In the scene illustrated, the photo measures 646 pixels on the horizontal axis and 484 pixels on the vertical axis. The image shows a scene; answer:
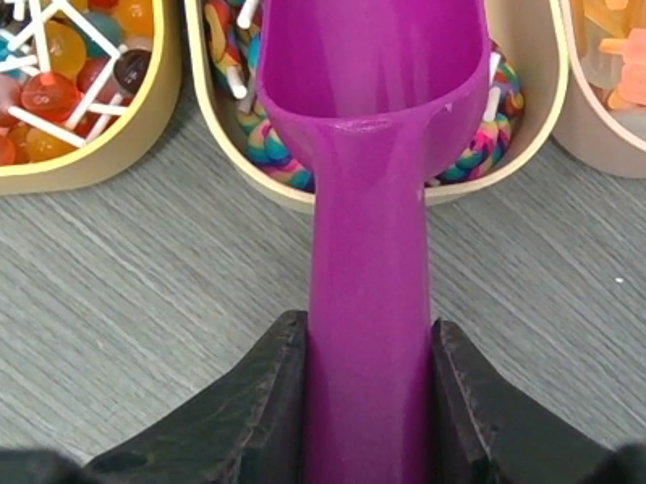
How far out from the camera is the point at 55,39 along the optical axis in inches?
7.99

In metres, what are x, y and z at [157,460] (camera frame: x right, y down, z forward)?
(-0.017, 0.023, 0.076)

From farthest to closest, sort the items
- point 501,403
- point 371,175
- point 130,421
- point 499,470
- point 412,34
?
point 130,421 → point 412,34 → point 371,175 → point 501,403 → point 499,470

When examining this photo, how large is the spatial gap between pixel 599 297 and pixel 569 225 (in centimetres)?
2.6

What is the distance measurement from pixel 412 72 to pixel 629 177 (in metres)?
0.09

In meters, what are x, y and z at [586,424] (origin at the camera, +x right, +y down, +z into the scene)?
(0.088, 0.061, 0.225)

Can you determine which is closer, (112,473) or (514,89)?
(112,473)

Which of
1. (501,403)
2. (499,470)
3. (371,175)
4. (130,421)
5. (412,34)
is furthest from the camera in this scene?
(130,421)

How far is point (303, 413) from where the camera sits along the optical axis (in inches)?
4.53

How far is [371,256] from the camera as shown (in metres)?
0.13

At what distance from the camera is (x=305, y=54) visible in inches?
7.62

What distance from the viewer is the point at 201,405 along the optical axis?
0.10m

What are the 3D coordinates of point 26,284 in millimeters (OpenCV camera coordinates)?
(-90, 13, 223)

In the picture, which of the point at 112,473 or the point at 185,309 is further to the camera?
the point at 185,309

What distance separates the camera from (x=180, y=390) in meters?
0.22

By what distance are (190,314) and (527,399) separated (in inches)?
5.71

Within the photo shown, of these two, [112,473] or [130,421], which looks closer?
[112,473]

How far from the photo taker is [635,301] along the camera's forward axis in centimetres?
23.0

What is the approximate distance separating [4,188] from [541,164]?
0.17 metres

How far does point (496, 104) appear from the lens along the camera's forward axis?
7.94 inches

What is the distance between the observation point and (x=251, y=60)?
0.667 feet

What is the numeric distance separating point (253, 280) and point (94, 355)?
5.3cm

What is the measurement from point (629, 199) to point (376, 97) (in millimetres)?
102
